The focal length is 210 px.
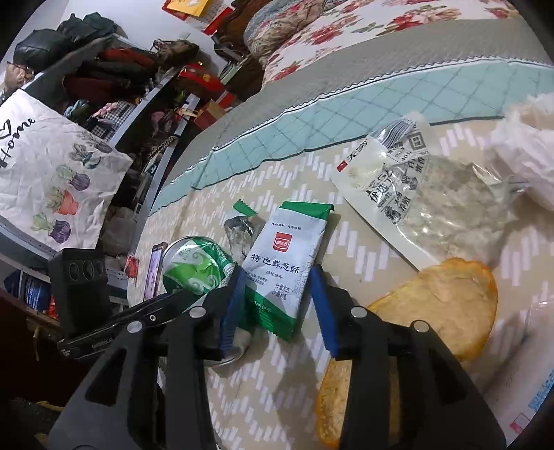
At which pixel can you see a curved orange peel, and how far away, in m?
(440, 301), 0.063 m

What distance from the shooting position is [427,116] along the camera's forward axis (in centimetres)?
11.2

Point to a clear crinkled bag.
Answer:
[426, 204]

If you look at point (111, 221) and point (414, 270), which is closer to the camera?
point (414, 270)

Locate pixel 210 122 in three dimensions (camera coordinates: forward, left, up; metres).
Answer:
(1.439, 0.507, 0.763)

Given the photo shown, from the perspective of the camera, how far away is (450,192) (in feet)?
0.234

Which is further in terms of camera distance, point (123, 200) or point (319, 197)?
point (123, 200)

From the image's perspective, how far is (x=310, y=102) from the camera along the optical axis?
0.227 m

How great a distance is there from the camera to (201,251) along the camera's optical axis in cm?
15.0

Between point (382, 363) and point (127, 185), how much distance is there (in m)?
1.349

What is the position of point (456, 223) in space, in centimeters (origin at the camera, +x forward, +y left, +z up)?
(6.9, -7.9, -0.1)

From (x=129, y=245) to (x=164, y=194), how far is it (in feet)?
1.721

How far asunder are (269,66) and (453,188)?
3.121 feet

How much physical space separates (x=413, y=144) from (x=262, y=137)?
0.662 ft

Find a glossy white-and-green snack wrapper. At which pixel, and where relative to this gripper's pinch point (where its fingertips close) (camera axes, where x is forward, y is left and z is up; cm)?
(287, 263), offset (-0.4, -0.6, 1.2)

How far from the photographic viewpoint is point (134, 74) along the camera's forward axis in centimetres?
105.3

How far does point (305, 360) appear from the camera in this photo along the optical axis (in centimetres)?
10.8

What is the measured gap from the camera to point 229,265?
14.2 centimetres

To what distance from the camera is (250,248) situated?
0.491 feet

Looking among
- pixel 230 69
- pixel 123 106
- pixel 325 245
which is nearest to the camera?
pixel 325 245
